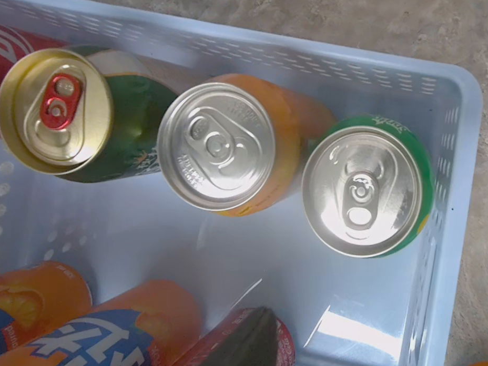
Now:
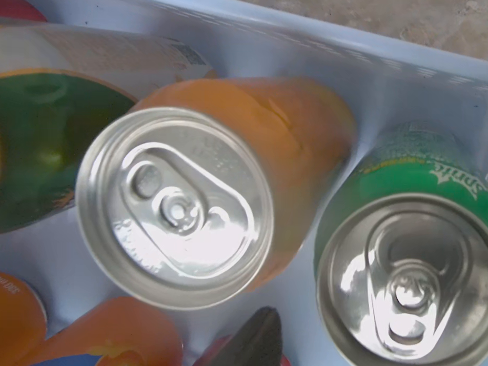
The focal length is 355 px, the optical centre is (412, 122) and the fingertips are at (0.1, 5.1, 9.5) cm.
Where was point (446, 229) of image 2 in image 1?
[382, 150]
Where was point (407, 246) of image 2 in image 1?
[358, 161]
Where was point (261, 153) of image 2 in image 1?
[268, 109]
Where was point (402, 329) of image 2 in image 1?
[357, 219]
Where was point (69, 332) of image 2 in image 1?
[113, 300]
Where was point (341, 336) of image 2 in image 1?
[320, 228]
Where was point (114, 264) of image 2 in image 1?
[175, 182]
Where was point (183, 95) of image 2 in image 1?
[223, 79]
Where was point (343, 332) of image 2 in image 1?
[320, 225]
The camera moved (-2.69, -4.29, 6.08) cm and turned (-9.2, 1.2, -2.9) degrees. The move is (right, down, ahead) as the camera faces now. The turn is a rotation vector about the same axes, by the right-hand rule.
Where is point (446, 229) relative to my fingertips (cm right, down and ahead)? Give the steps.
In image 1: (382, 150)
Lens distortion: small
Corrected for the turn = (382, 150) rotated by (9.2, -1.2, 2.9) degrees = (375, 91)
Disparity in y = 91 - 229 = -138 px
Pixels from centre = 91 - 122 = -31 px
Depth = (focal length * move down - pixels from centre * move ahead) / disparity = (355 * (-4.29) - (-31) * 6.08) / (-138) = (-1522.95 - (-188.48)) / (-138) = -1334.47 / (-138) = 9.7 cm
Right of the camera: about 0.9 cm
Down from the camera: about 2.7 cm
From the fingertips = (right, down, depth) - fingertips = (0.9, 2.7, 9.7) - (0.1, 5.1, 9.5) = (0.8, -2.4, 0.2) cm
Would the fingertips close on that exact spot? no
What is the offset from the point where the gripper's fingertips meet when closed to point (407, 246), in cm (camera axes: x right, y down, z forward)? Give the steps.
In image 1: (358, 161)
Lens distortion: small
Corrected for the turn = (358, 161) rotated by (9.2, -1.2, 2.9) degrees = (350, 101)
Disparity in y = 101 - 246 = -145 px
Pixels from centre = 101 - 122 = -21 px
Depth = (focal length * move down - pixels from centre * move ahead) / disparity = (355 * (-4.29) - (-21) * 6.08) / (-145) = (-1522.95 - (-127.68)) / (-145) = -1395.27 / (-145) = 9.6 cm
Right of the camera: about -0.1 cm
Down from the camera: about 3.1 cm
From the fingertips = (right, down, depth) - fingertips = (-0.1, 3.1, 9.6) - (0.1, 5.1, 9.5) = (-0.2, -2.0, 0.1) cm
Would the fingertips close on that exact spot? maybe
